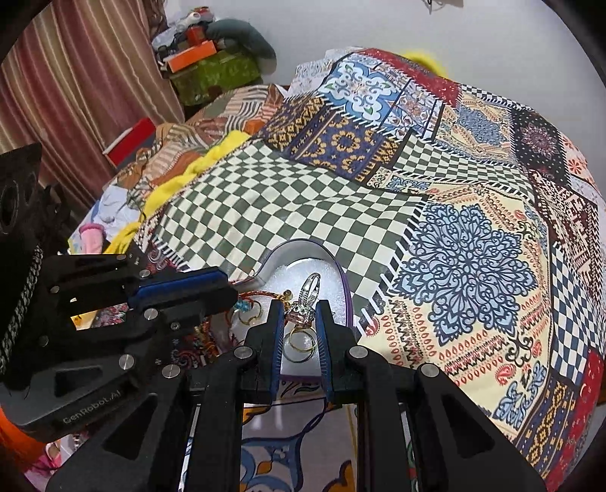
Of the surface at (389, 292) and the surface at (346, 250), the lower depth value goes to the surface at (389, 292).
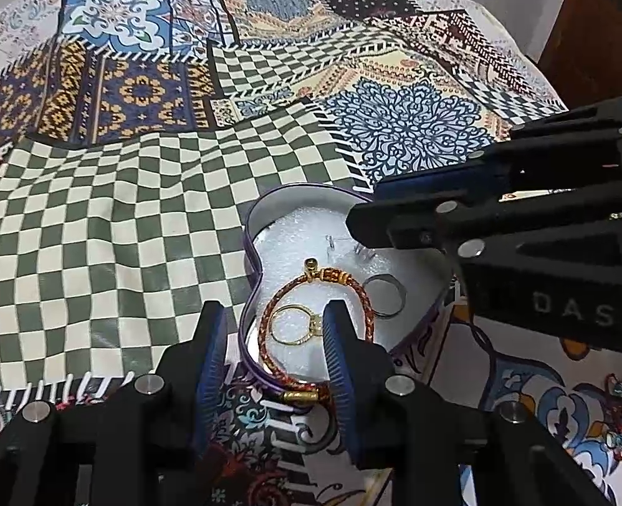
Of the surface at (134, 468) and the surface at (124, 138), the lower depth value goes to the surface at (134, 468).
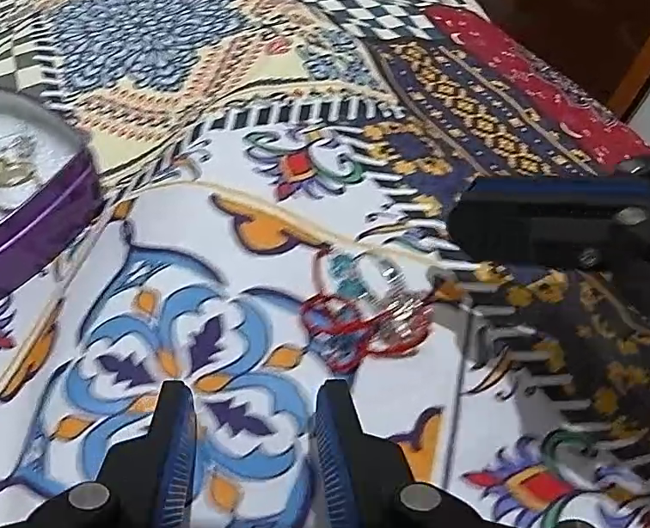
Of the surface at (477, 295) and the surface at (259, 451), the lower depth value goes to the surface at (259, 451).
